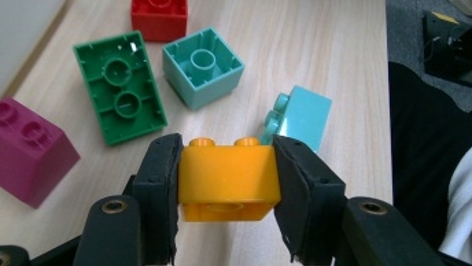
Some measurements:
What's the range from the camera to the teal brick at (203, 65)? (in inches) 6.5 in
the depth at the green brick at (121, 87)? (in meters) 0.147 m
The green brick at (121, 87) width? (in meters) 0.031 m
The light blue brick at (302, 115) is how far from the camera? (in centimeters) 13.6 cm
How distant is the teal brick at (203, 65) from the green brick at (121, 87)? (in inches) 1.8 in
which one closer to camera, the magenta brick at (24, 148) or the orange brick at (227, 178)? The orange brick
